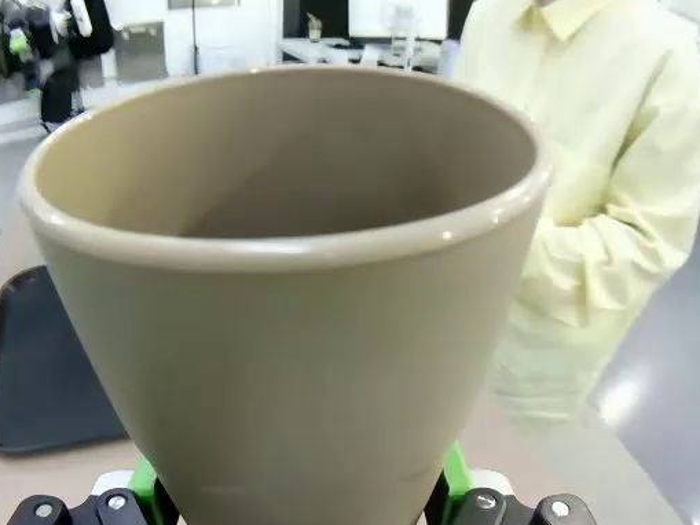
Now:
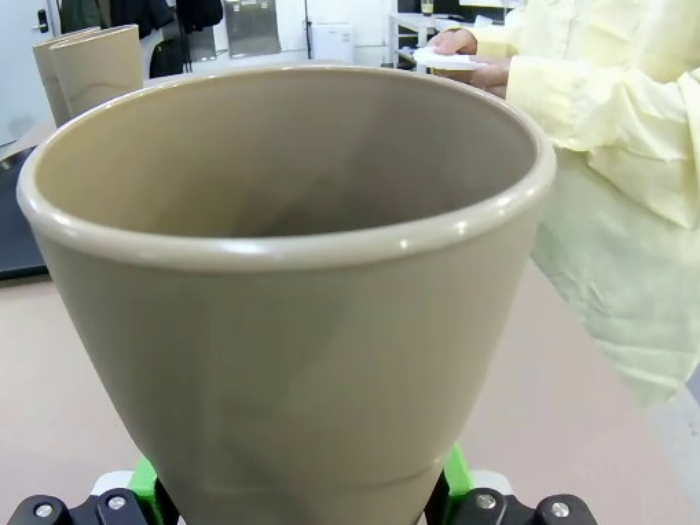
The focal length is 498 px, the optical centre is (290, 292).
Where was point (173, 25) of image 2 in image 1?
[64, 55]
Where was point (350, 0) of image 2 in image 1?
[237, 25]
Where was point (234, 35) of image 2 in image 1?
[122, 62]
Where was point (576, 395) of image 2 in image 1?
[516, 475]
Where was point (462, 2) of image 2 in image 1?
[352, 33]
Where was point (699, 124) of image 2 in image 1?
[591, 264]
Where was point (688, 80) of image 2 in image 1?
[587, 227]
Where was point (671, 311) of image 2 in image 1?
[563, 374]
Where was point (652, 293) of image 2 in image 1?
[549, 364]
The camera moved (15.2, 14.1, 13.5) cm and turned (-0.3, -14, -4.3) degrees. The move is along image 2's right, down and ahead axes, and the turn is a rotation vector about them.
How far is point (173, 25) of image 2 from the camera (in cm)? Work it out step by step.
Same point in image 1: (64, 55)
Lens distortion: too large to triangulate
Estimated depth ≈ 357.6 cm
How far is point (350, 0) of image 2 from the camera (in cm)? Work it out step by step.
Same point in image 1: (237, 25)
Lens distortion: too large to triangulate
Estimated depth ≈ 364.8 cm
